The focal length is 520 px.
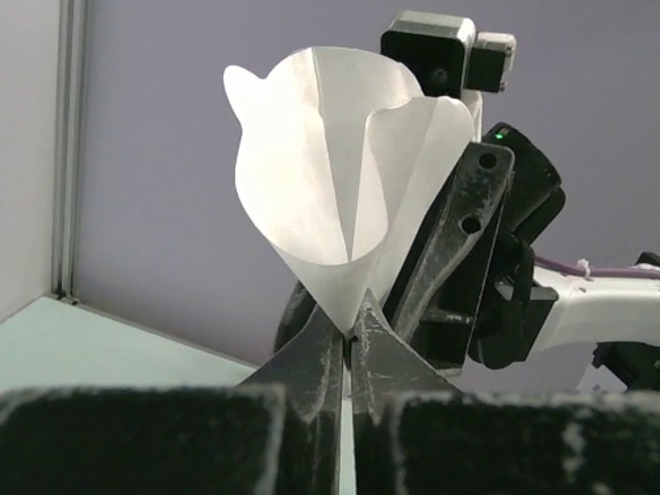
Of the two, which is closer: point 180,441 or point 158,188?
point 180,441

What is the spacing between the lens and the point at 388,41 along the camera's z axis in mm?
251

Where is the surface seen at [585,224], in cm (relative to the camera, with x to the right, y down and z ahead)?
(38.2, -3.4, 74.6)

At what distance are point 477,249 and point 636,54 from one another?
593mm

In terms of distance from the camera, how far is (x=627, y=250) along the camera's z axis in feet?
2.454

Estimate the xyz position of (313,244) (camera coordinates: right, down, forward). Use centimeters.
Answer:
(-0.4, -0.1, 12.5)

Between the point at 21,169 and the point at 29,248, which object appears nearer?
the point at 21,169

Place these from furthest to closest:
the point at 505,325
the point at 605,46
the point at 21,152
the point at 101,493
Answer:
the point at 21,152 → the point at 605,46 → the point at 505,325 → the point at 101,493

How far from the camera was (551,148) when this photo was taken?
71.5cm

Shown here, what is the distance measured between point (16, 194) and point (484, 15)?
2.396ft

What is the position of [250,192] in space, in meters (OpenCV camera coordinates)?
(-0.020, -0.014, 0.130)

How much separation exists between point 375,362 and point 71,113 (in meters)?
0.878

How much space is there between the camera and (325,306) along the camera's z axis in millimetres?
126

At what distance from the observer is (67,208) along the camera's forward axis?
2.963ft

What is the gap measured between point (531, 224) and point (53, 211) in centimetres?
83.8

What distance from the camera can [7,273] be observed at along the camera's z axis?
2.734 ft

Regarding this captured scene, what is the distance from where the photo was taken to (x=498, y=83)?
0.250m

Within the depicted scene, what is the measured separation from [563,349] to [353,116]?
81.7 centimetres

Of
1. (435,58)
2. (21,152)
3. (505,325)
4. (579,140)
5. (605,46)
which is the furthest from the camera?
(21,152)

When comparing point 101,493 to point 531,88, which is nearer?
point 101,493

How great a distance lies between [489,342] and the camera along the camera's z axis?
334mm

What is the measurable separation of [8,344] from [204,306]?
30.0 cm

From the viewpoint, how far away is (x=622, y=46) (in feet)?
2.123
